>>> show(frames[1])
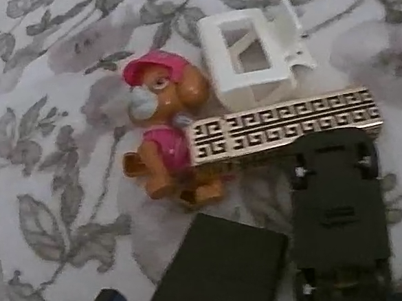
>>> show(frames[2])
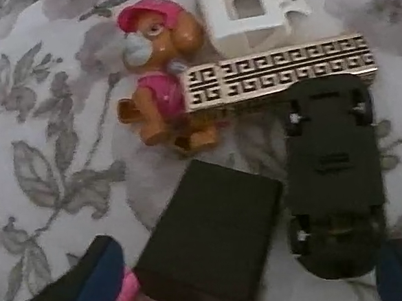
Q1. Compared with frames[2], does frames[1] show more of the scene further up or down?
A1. Up.

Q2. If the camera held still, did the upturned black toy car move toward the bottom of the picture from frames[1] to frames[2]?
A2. No.

